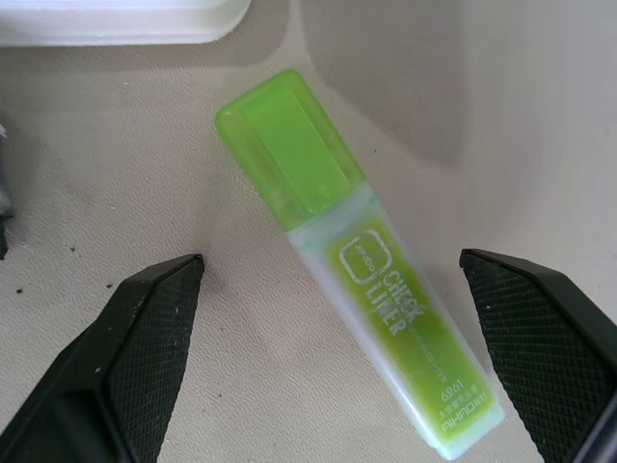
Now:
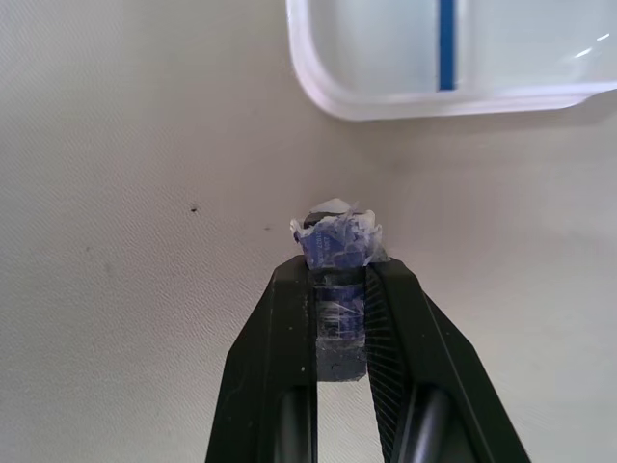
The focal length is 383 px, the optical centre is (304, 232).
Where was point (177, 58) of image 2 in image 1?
out of view
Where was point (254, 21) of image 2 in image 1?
out of view
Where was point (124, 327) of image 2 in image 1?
out of view
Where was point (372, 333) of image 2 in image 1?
on the gripper
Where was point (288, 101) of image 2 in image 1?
out of view
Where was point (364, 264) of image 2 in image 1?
on the gripper
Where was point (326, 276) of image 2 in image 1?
moved
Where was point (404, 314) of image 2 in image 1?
on the gripper
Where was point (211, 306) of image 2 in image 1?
out of view
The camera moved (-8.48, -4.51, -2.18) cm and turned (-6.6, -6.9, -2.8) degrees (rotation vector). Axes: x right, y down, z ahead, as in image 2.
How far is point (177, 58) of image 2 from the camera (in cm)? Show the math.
Same point in image 1: out of view, so can't triangulate
Estimated depth ≈ 11.4 cm
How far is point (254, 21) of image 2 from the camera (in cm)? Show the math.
Same point in image 1: out of view, so can't triangulate
Estimated depth ≈ 11.3 cm
